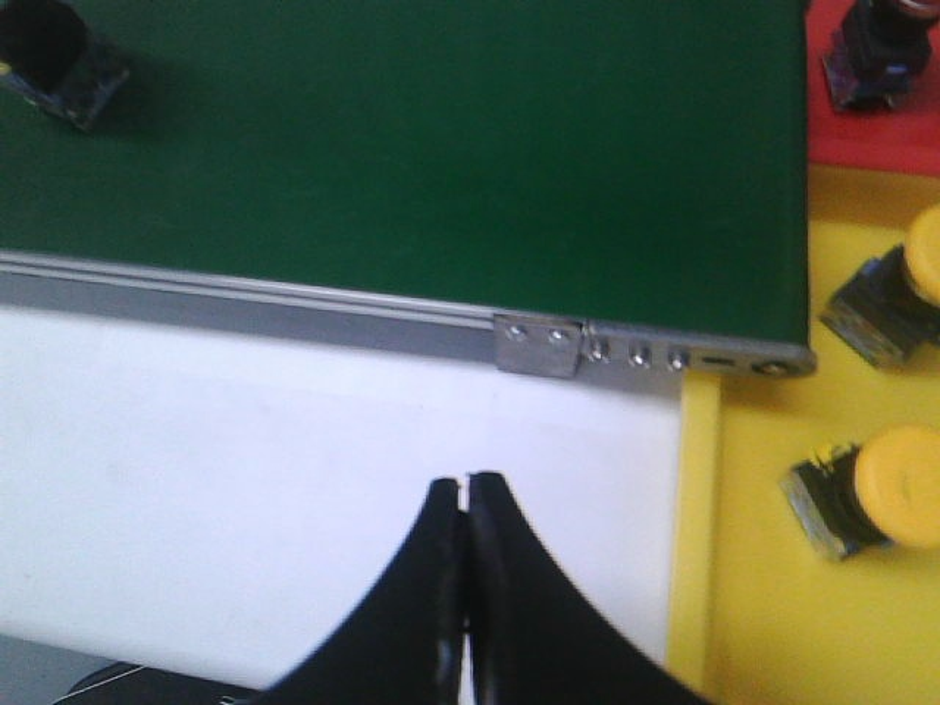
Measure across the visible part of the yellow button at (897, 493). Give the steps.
Actual size ~ 3.6 cm
Opposite edges: (897, 426), (897, 542)
Size in pixels = 542 - 426 = 116 px
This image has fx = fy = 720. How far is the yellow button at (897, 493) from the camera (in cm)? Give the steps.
Distance from the camera = focal length * actual size / size in pixels = 720 * 3.6 / 116 = 22.3 cm
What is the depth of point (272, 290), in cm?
27.2
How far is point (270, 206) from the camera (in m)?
0.278
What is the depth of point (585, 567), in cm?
29.8
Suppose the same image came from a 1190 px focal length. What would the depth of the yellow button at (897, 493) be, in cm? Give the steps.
Distance from the camera = focal length * actual size / size in pixels = 1190 * 3.6 / 116 = 36.9 cm
